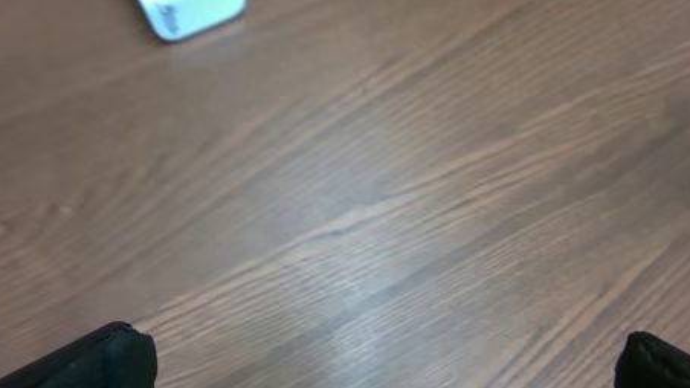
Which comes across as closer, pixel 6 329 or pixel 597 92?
pixel 6 329

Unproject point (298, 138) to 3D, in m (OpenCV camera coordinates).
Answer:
(-0.042, -0.051, 0.454)

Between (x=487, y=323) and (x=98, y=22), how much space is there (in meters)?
0.45

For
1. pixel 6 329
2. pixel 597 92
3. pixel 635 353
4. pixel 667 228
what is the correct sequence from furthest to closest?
pixel 597 92, pixel 667 228, pixel 6 329, pixel 635 353

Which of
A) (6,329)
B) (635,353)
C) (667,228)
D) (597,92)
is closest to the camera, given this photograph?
(635,353)

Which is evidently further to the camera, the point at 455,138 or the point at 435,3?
the point at 435,3

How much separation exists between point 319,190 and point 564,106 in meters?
0.26

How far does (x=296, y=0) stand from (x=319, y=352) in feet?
1.10

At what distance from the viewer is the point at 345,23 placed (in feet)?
1.62

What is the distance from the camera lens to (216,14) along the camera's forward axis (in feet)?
1.54

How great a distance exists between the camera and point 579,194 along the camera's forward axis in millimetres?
453

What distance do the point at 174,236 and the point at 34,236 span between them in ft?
0.36

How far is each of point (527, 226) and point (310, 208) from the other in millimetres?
195

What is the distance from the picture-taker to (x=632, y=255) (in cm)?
43.8

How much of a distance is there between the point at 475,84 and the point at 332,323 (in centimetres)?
26.5

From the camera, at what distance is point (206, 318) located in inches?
15.89

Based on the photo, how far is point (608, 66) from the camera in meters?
0.50

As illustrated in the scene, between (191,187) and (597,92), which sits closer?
(191,187)

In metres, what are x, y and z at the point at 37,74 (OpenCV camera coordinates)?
(-0.276, -0.108, 0.459)

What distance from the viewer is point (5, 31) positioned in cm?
47.1

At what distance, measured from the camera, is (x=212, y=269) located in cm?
41.5

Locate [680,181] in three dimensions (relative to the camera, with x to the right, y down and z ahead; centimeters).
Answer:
(32.9, -1.3, 46.2)

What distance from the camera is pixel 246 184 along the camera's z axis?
0.44m
